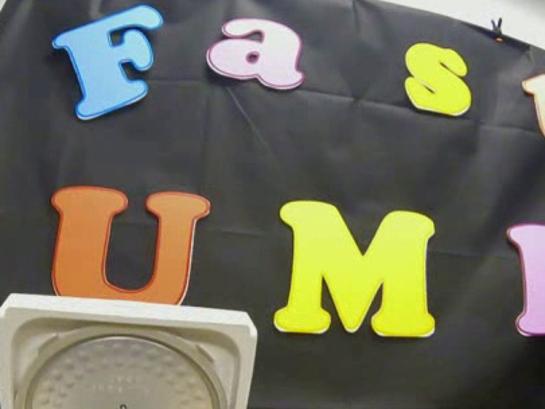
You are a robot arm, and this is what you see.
1. Report the point-to-point distance between the surface at [412, 299] and the surface at [121, 355].
About 26.5 inches apart.
2. How much farther than the surface at [121, 355] is the surface at [333, 182] from the camera?
23.1 inches farther.
3. Guess how far the surface at [447, 26] is from the lens.
Maybe 41.5 inches.
4. Please report the distance between the lens and the surface at [489, 306].
Depth: 32.7 inches.
5. Guess how far the surface at [331, 2] is from the lens.
40.3 inches, roughly.
6. What's the distance to the surface at [412, 299] from the camera position?
Approximately 32.8 inches.
7. How far are the surface at [429, 148] and the surface at [331, 2] from each other?
Somewhere around 20.1 inches.
